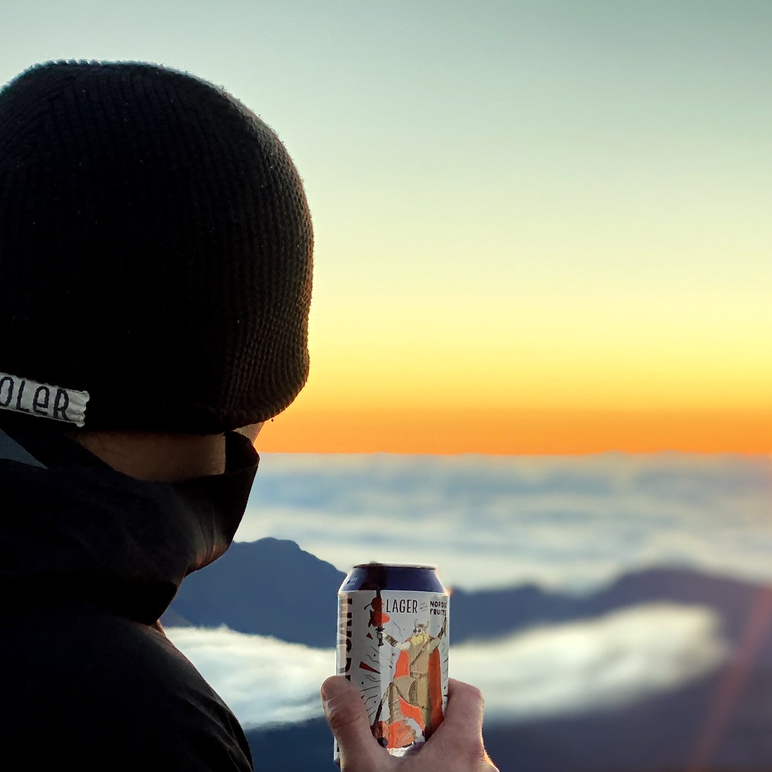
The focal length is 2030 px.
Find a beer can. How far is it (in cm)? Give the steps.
Pixel: (395, 650)
Edge pixels: (383, 564), (408, 752)
Size in pixels = √((408 − 383)² + (752 − 564)²) = 190 px
True size ≈ 11.4 cm
Depth = focal length × true size ÷ size in pixels = 2030 × 11.4 ÷ 190 = 121.8 cm
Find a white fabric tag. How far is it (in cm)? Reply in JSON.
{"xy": [24, 396], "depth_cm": 105.0}
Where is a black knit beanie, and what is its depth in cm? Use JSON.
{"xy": [118, 255], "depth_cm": 106.7}
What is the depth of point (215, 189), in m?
1.090
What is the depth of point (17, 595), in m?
0.962
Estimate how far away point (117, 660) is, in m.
0.950
